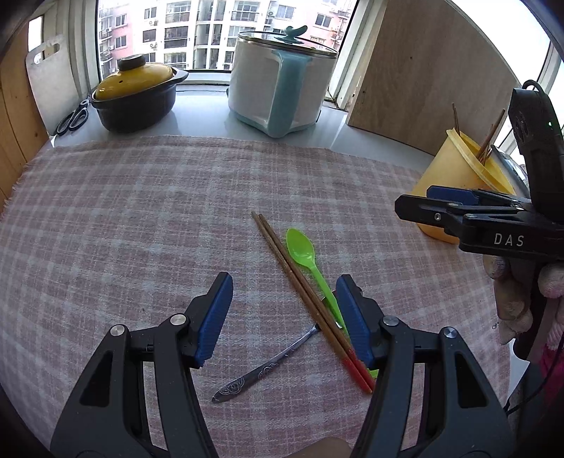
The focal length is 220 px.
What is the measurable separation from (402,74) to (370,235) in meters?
0.36

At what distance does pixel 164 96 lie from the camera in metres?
0.26

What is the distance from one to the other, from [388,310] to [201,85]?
55.2 cm

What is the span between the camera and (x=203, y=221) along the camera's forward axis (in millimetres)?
214

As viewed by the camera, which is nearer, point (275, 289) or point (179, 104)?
point (275, 289)

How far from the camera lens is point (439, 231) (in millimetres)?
262

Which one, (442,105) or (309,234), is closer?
(309,234)

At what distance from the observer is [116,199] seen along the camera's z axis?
0.20 metres

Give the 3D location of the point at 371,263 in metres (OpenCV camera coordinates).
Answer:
(0.100, 0.046, 0.229)

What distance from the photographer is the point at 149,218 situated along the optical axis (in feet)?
0.66

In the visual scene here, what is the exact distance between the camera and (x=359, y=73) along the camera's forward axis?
36.6 centimetres

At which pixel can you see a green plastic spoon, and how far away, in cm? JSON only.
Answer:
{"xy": [307, 254], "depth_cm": 21.1}

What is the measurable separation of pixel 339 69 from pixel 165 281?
0.54 meters

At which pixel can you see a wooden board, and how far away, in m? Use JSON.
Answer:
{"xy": [423, 70], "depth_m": 0.309}

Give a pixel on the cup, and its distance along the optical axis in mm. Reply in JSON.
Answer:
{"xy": [455, 176], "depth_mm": 205}

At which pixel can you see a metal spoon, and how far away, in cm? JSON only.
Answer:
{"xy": [261, 370], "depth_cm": 14.5}

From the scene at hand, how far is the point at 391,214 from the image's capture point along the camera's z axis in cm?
28.5

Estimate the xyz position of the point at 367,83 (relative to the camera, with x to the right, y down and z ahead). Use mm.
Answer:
(170, -280, 347)

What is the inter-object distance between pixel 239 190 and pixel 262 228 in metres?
0.06

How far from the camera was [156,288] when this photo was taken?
0.17 m

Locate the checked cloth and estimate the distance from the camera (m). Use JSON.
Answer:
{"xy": [141, 211], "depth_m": 0.202}

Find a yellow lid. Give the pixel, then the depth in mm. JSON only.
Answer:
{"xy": [137, 76], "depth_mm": 219}
